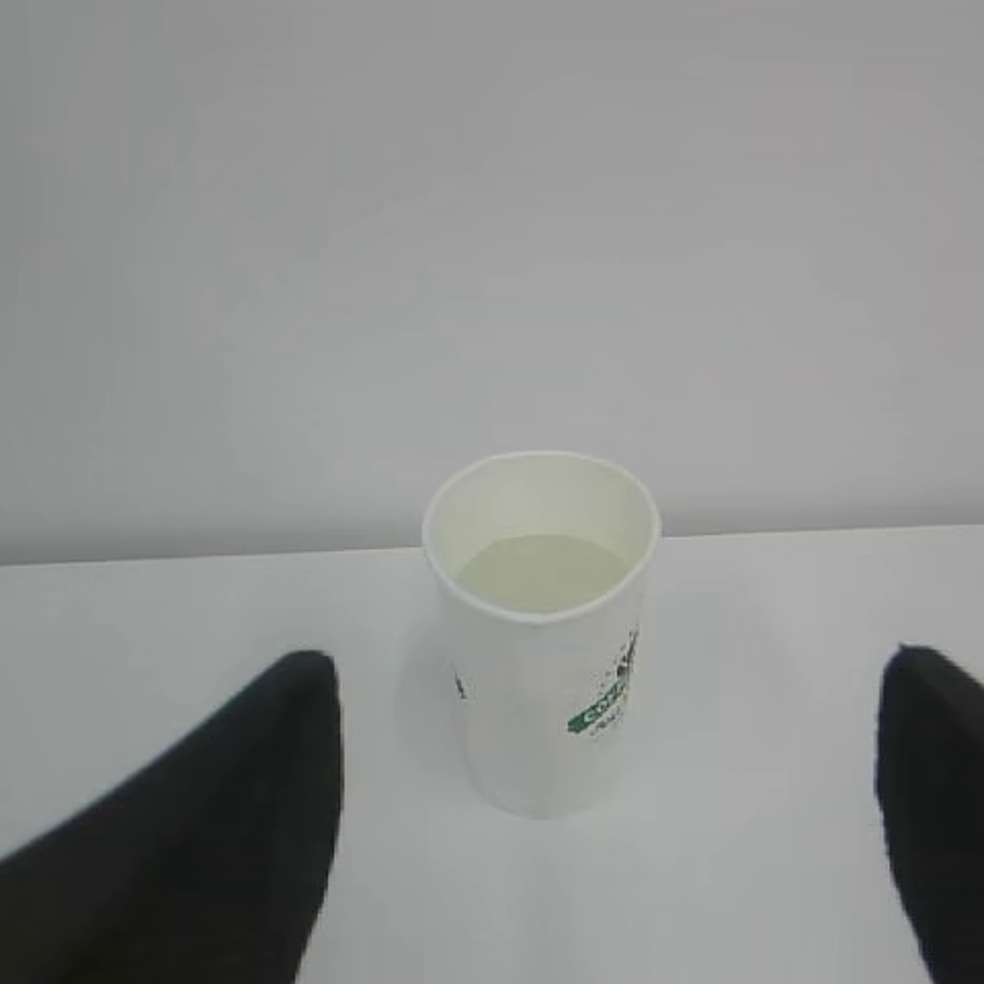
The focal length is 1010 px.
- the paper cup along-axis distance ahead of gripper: 16 centimeters
